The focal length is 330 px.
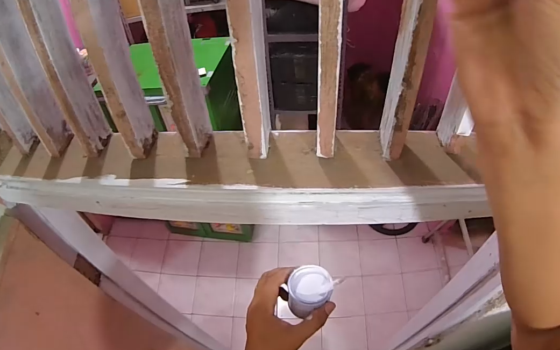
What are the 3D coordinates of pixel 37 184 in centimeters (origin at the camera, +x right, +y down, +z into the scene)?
(-30.5, 1.8, 33.3)

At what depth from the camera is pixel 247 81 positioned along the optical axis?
258 mm

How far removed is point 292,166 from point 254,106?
2.94 inches

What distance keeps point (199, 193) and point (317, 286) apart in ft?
0.641

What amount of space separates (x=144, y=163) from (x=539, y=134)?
34.7 cm

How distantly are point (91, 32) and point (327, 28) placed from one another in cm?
19.2

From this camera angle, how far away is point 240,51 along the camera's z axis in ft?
0.789

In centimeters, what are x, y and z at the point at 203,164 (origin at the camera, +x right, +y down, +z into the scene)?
(-7.8, -1.0, 33.2)

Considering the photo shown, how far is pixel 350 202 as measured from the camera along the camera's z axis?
0.301 meters

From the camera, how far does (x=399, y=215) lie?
1.012 ft

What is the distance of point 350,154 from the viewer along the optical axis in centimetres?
32.7

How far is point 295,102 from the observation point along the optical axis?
1.726 metres

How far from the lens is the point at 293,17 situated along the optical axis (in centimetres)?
129.3

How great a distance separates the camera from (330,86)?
10.16 inches

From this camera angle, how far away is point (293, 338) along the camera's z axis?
14.66 inches

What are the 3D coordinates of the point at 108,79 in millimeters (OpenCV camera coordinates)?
(-155, -82, 259)
